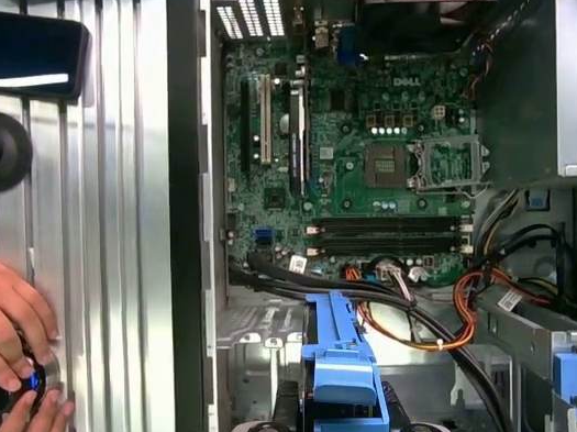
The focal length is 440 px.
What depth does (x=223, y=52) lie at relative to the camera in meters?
0.438

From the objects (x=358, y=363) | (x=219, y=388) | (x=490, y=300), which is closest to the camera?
(x=358, y=363)

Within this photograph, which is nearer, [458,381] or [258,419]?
[458,381]

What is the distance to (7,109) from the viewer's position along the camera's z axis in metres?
0.472

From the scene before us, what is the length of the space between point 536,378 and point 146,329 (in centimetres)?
36.6

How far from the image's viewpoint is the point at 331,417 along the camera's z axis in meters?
0.125

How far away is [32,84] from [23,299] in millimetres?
219

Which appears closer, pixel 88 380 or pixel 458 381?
pixel 458 381

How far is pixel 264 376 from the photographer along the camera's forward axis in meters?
0.447

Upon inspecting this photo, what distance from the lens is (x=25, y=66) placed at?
45.9 cm

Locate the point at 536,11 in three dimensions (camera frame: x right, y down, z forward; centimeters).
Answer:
(18.1, -14.9, 30.8)

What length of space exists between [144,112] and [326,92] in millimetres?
191

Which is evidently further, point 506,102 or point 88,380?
point 88,380

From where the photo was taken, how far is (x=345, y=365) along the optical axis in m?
0.133

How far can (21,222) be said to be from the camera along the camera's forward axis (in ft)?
1.546

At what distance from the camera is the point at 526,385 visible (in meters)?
0.315

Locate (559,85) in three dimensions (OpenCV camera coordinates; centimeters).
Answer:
(18.2, -8.8, 28.3)

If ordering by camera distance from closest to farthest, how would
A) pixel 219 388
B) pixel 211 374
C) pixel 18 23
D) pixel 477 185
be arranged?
pixel 211 374
pixel 219 388
pixel 477 185
pixel 18 23

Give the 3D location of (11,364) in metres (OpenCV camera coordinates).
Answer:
(-0.265, 0.142, 0.422)

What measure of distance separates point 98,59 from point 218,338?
1.078 feet

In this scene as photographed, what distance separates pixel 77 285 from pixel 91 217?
0.242ft

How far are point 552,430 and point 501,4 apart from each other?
0.320 metres

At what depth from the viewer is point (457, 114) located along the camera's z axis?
422 millimetres
